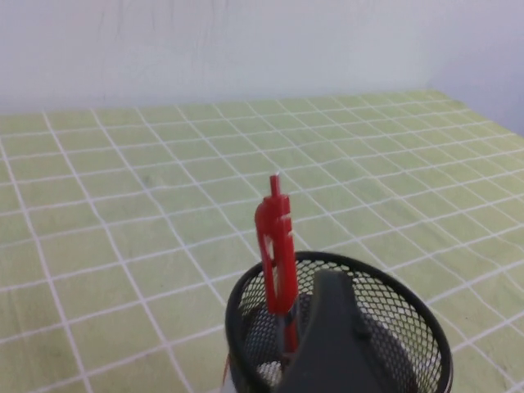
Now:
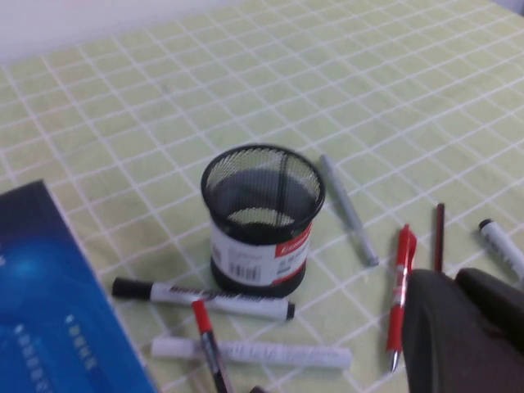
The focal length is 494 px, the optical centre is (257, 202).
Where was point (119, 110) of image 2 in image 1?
[75, 199]
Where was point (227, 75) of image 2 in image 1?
[230, 176]
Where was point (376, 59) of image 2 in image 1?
[418, 185]
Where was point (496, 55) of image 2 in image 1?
out of view
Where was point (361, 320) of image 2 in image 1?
out of view
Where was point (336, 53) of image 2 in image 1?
[368, 171]
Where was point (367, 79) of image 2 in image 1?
[410, 207]
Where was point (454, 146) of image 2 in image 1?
out of view
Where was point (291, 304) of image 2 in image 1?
out of view
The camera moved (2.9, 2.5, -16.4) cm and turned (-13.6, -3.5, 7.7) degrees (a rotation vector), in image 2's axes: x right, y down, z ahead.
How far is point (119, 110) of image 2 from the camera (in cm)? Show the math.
Same point in image 1: (75, 199)
Lens distortion: small
Corrected for the turn = (75, 199) rotated by (13.6, 3.5, -7.7) degrees = (98, 104)
Shift in x = 98 - 119 = -21 px
Pixels from centre = 98 - 257 = -159 px
Depth = (focal length · move right - pixels from centre · move ahead) / shift = (494 · 2.9 - (-159) · (-16.4)) / (-21) = (1432.6 - 2607.6) / (-21) = -1175 / (-21) = 56.0 cm
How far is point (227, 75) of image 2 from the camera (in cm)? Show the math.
Same point in image 1: (230, 176)
Lens distortion: small
Corrected for the turn = (230, 176) rotated by (13.6, 3.5, -7.7) degrees = (248, 57)
Shift in x = 248 - 227 = 21 px
Pixels from centre = 248 - 257 = -9 px
Depth = (focal length · move right - pixels from centre · move ahead) / shift = (494 · 2.9 - (-9) · (-16.4)) / 21 = (1432.6 - 147.6) / 21 = 1285 / 21 = 61.2 cm
